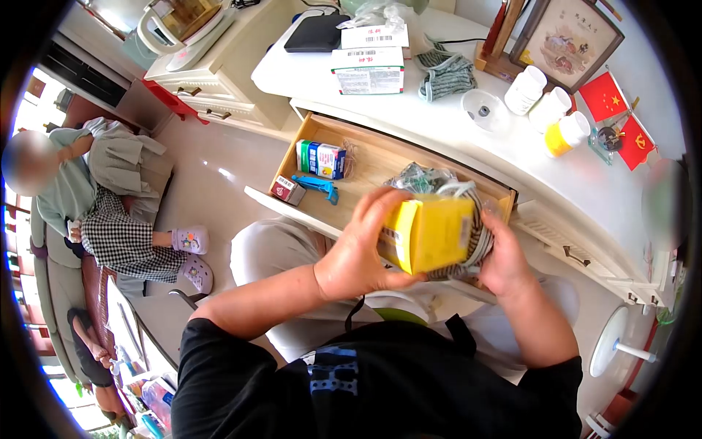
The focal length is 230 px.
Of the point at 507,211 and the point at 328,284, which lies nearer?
the point at 328,284

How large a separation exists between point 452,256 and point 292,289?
18.6cm

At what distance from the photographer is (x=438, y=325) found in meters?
0.41

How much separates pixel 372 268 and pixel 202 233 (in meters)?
0.72

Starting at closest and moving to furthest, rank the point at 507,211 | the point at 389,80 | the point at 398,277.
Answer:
the point at 398,277
the point at 389,80
the point at 507,211

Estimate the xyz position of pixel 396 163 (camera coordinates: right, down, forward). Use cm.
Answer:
(11.4, -11.5, 52.7)

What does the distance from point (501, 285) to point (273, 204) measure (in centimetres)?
43.0

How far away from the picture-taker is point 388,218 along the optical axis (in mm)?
238

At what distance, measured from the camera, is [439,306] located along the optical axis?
585mm

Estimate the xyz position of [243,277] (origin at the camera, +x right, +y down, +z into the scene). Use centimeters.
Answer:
(-15.9, 10.0, 30.0)

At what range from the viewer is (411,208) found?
0.684 ft

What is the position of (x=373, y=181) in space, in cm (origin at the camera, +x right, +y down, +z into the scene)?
(6.0, -7.1, 55.1)

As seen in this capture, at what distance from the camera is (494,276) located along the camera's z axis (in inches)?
9.00

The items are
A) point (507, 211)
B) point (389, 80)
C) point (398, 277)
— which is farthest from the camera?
point (507, 211)

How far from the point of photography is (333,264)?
0.23 m

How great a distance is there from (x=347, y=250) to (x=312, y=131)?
0.44 metres

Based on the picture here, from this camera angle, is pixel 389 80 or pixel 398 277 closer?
pixel 398 277

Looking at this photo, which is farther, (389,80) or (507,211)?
(507,211)

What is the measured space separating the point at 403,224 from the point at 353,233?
0.05 m

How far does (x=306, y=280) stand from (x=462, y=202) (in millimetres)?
195

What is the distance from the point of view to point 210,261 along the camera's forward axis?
2.684 feet

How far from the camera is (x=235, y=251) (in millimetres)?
313

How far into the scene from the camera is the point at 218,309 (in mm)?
218
